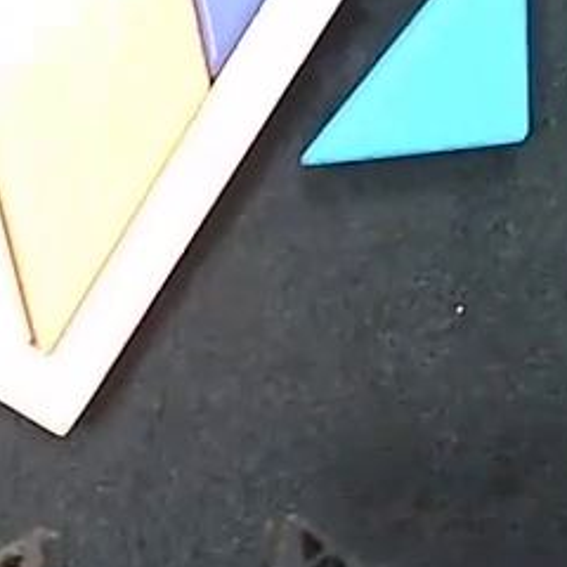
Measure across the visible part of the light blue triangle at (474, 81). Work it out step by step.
Physical size ~ 2.4 cm
Edge pixels: (408, 27), (527, 124)
Size in the image = sqrt((527 - 408)**2 + (124 - 27)**2) = 154 px
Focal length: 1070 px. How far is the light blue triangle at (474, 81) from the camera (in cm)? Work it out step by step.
Distance from the camera = focal length * physical size / size in the image = 1070 * 2.4 / 154 = 16.7 cm
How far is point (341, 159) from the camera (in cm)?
16.8
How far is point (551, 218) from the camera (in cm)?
17.7
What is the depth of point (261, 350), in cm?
18.2
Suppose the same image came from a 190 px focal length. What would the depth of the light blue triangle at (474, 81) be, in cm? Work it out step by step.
Distance from the camera = focal length * physical size / size in the image = 190 * 2.4 / 154 = 3.0 cm
